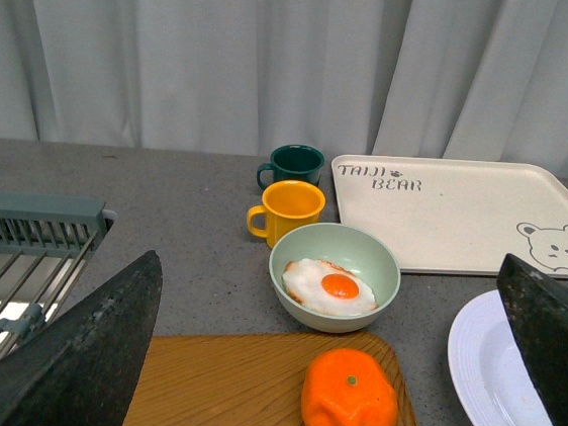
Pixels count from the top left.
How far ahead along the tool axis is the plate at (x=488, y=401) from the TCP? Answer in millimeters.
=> ~121mm
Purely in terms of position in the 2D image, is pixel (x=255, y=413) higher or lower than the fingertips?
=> lower
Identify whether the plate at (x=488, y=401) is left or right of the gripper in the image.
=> right
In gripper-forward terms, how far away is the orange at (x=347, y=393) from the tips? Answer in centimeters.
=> ~9.8cm
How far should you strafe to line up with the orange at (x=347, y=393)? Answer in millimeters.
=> right 31mm
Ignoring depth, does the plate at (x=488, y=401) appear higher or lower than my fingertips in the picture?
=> lower
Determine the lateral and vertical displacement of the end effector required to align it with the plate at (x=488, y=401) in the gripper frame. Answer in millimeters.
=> right 155mm, down 249mm
